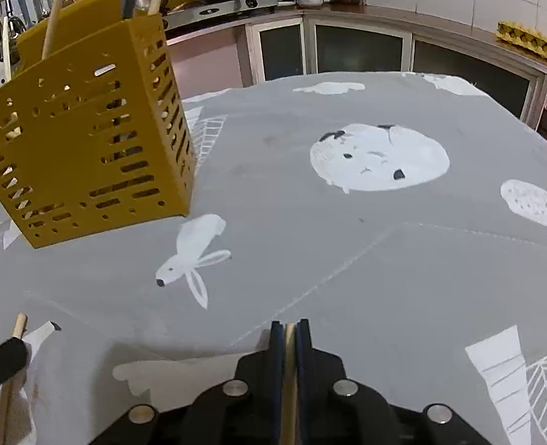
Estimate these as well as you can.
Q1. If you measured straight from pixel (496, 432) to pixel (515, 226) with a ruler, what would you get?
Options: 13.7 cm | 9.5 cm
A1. 13.7 cm

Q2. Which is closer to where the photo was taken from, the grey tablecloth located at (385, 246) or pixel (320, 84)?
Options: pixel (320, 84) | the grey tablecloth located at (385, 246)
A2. the grey tablecloth located at (385, 246)

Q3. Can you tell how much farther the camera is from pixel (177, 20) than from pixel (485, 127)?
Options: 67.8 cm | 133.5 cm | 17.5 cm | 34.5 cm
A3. 67.8 cm

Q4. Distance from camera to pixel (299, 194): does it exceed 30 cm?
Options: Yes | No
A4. No

